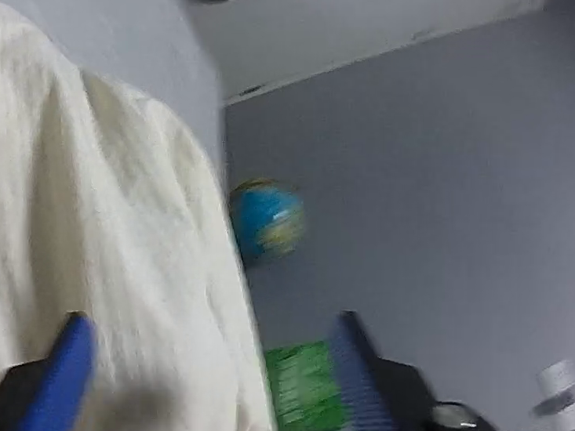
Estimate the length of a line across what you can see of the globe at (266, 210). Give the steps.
True span ~ 26.8 cm
Edges: (260, 181), (276, 255)
Span in pixels = sqrt((276 - 260)**2 + (255 - 181)**2) = 76 px
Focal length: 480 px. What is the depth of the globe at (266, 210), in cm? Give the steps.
Depth = focal length * true span / span in pixels = 480 * 26.8 / 76 = 169.3 cm
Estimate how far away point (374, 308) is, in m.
1.67
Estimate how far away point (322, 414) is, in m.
1.39
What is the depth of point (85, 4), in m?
0.58
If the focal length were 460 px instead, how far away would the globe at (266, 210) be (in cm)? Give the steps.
Depth = focal length * true span / span in pixels = 460 * 26.8 / 76 = 162.2 cm
